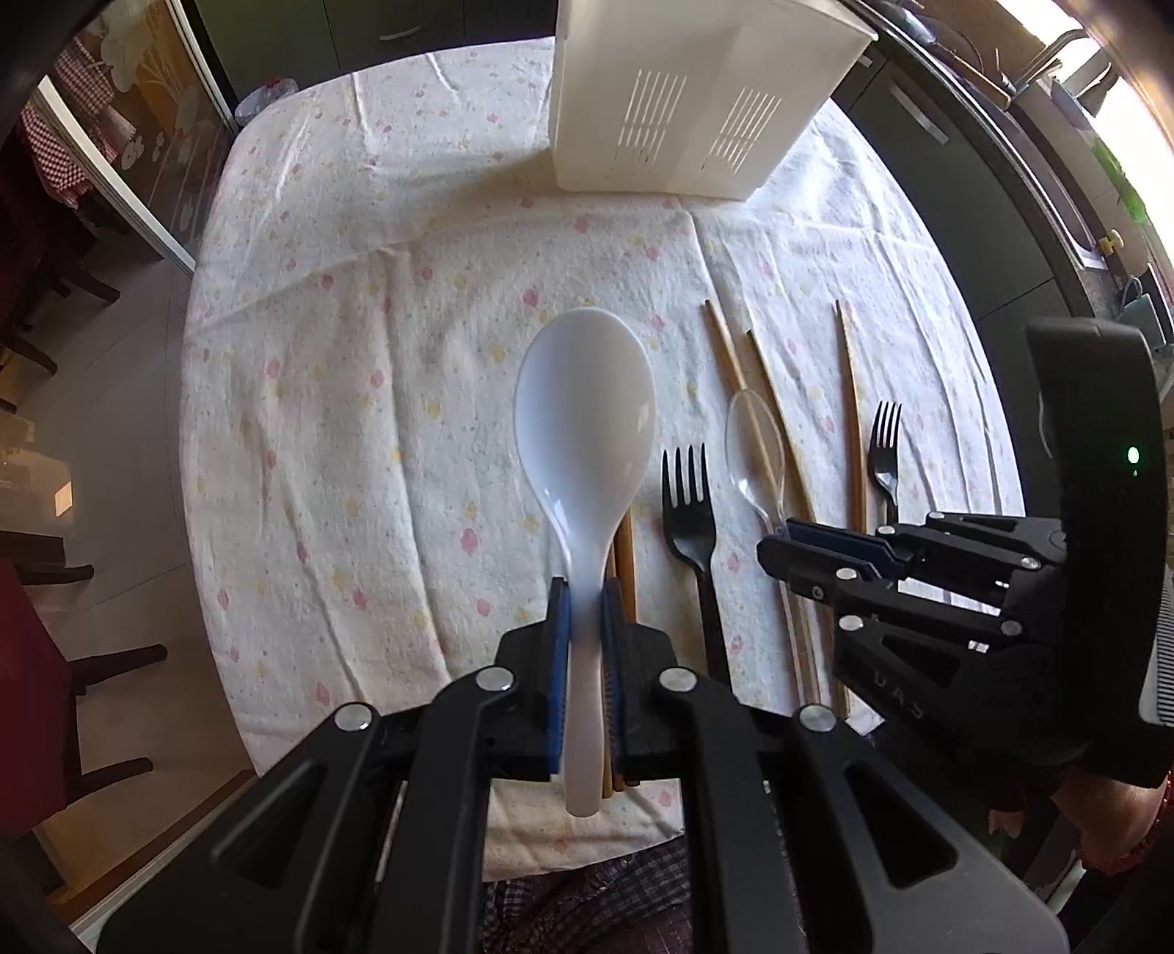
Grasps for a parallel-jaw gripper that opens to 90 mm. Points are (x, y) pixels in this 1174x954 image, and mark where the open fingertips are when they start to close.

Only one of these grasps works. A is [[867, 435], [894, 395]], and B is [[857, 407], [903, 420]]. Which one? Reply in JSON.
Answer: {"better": "B", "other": "slips"}

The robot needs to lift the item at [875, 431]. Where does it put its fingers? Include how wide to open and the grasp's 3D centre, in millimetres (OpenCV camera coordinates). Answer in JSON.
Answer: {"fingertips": [[853, 416], [908, 432]], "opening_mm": 53, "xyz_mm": [184, -35, 232]}

